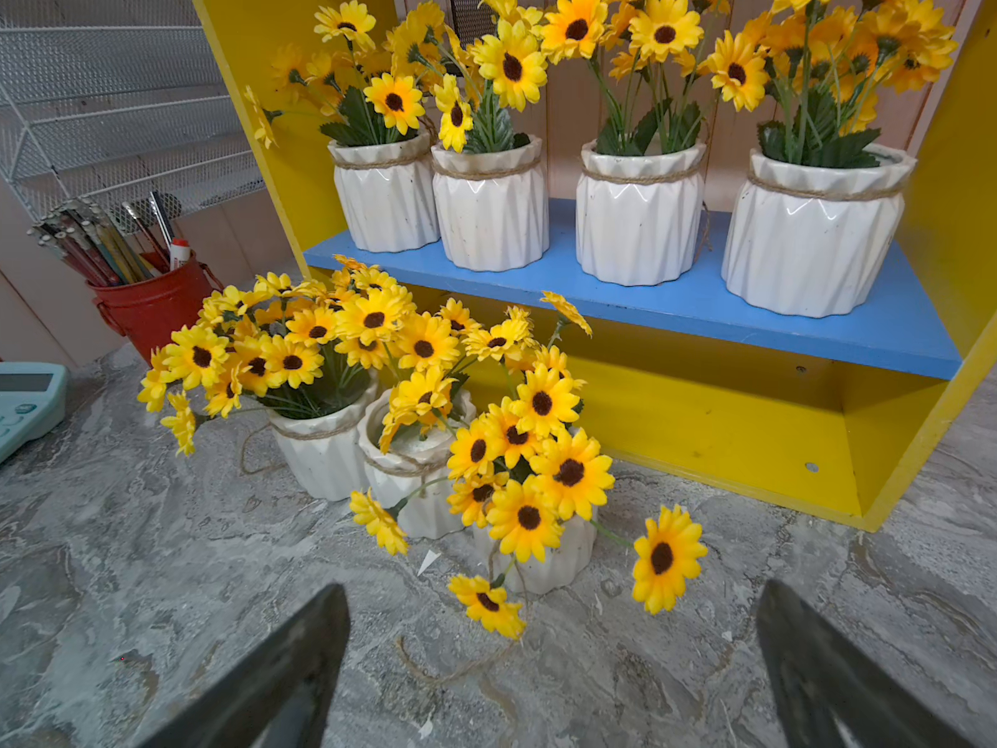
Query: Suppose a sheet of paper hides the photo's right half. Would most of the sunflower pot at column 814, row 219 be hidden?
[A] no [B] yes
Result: [B]
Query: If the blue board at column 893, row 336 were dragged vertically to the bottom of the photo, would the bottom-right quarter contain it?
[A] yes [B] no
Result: [A]
